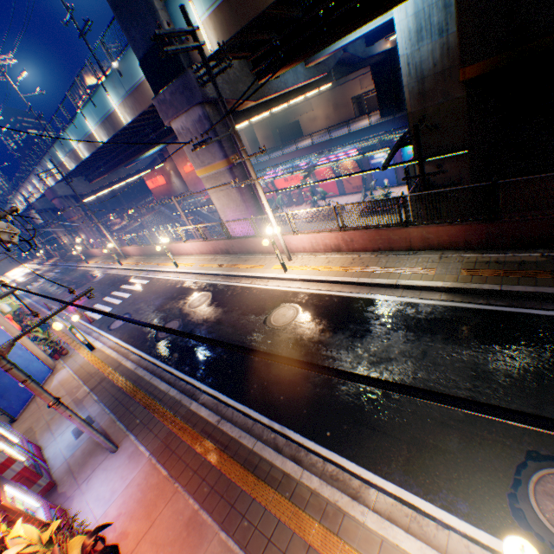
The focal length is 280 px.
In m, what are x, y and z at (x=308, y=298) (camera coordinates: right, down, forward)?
(1.25, 0.84, 10.93)

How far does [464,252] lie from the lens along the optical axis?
9250mm

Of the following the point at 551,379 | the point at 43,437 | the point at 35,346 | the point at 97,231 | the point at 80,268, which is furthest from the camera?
the point at 97,231

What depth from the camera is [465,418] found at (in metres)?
5.55

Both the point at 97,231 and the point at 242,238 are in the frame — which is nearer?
the point at 242,238

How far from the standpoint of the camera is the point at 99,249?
33.2 m

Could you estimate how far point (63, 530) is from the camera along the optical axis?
614 cm

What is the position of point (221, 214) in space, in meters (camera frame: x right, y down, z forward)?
(-3.70, -4.16, 18.34)

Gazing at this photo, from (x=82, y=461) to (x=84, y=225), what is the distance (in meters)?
37.5

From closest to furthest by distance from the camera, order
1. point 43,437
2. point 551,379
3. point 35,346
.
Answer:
point 551,379 < point 43,437 < point 35,346

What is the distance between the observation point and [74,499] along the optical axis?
286 inches

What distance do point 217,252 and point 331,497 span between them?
15165 mm

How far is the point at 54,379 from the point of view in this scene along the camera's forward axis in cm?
1307

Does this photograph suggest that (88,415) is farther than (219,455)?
Yes

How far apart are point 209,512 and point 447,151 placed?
63.8 ft

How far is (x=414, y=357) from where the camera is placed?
278 inches

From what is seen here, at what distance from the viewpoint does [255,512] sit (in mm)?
5422

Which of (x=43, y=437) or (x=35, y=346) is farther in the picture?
(x=35, y=346)

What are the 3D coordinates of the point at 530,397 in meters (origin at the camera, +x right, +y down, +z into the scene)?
(4.95, 2.36, 5.42)

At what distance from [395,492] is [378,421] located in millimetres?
1317

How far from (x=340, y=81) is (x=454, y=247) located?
164ft

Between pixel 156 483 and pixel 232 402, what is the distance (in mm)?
2539

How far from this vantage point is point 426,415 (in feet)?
19.3
